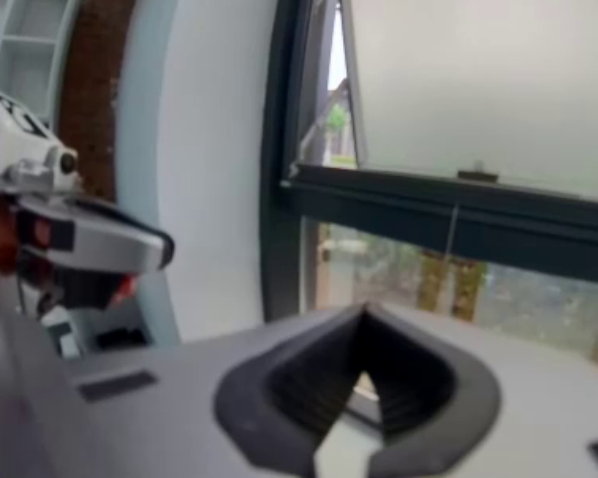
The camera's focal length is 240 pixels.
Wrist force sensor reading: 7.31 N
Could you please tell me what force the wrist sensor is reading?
The wrist force sensor is reading 7.31 N.

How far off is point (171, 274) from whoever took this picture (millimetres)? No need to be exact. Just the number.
517

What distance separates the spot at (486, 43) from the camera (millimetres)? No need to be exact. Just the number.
325

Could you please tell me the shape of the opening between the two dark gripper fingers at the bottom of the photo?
Roughly a diamond

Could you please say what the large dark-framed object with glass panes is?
It is a window.

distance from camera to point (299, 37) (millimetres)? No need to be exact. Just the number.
458

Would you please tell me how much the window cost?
I'm sorry, but the price of the window can't be told from this photo.

